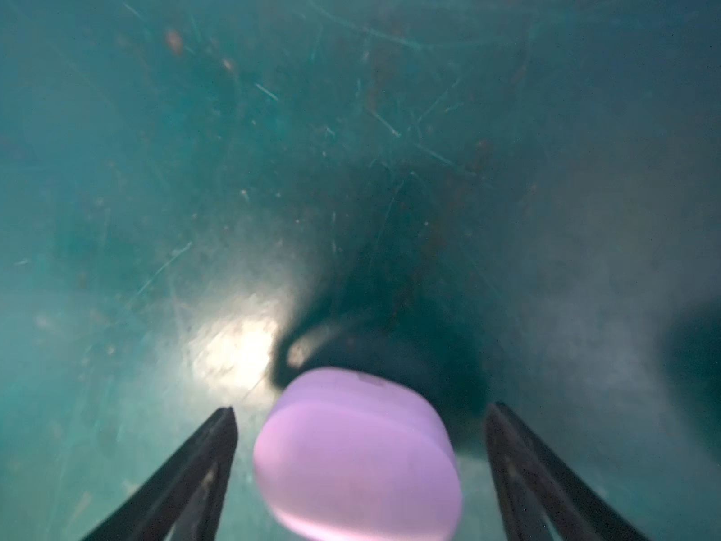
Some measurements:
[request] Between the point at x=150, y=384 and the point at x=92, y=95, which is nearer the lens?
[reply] point at x=92, y=95
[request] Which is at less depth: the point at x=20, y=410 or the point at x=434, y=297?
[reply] point at x=434, y=297
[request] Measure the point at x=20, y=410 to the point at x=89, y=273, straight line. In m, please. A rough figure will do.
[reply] 0.07
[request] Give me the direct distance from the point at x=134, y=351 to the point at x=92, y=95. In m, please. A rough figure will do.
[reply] 0.09
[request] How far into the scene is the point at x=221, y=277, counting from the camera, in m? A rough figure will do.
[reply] 0.11
